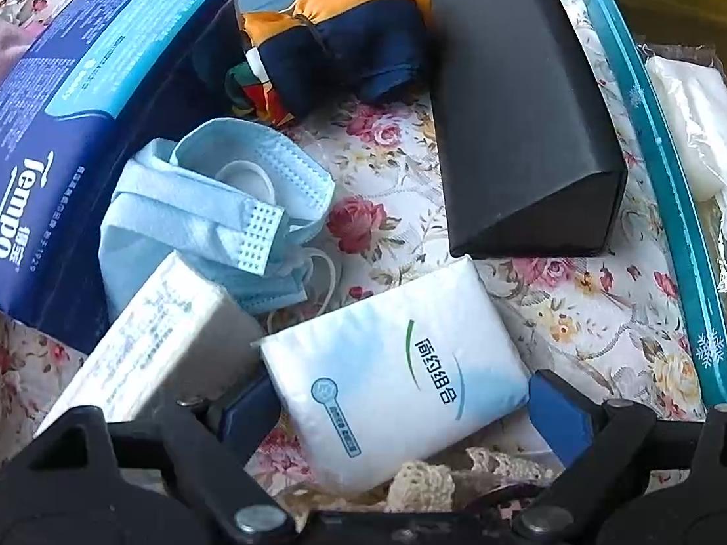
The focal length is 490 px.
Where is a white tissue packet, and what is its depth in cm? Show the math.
Location: (381, 382)
Endpoints: (365, 299), (434, 453)
Apparent size = sqrt((434 - 365)^2 + (453 - 299)^2) = 169 px
Real size ≈ 4.7 cm
Distance from the camera = focal length * real size / apparent size = 490 * 4.7 / 169 = 13.6 cm
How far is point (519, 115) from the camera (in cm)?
15.8
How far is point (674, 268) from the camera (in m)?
0.199
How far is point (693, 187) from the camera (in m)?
0.203
